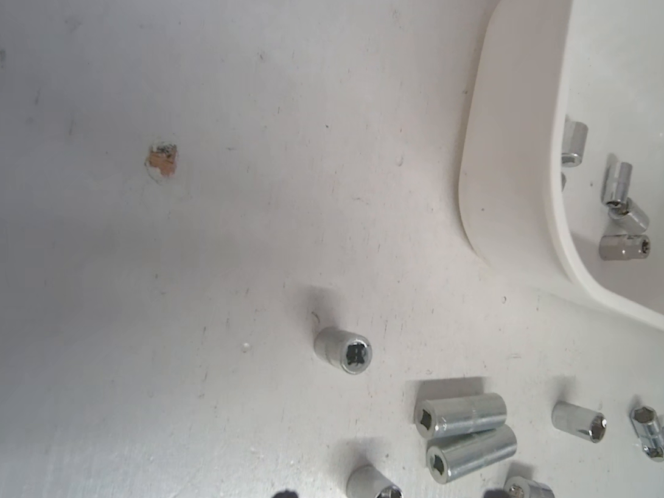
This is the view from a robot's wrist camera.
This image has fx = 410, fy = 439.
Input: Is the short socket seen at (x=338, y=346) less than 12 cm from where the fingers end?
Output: yes
